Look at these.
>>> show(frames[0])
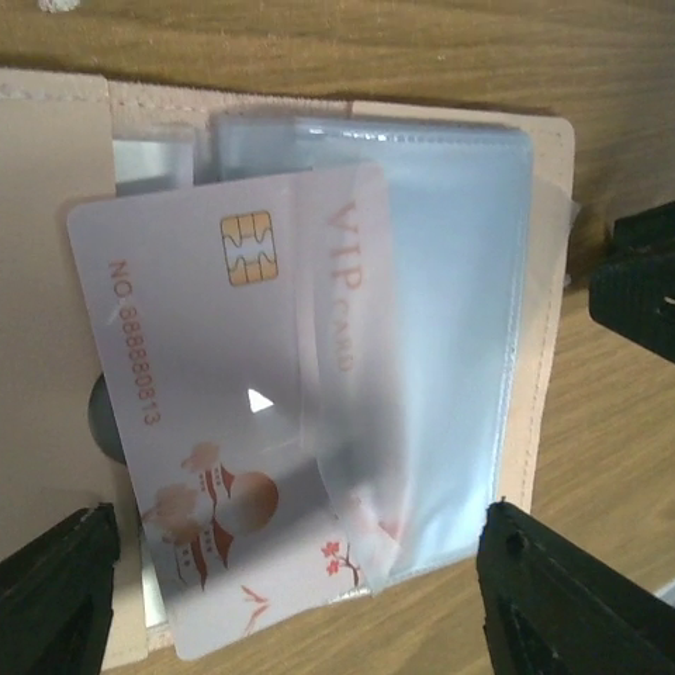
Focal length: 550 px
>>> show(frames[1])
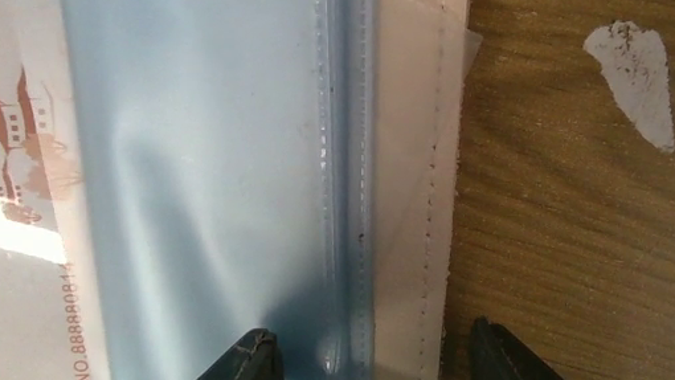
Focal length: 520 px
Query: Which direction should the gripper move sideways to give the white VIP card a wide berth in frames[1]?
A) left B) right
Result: B) right
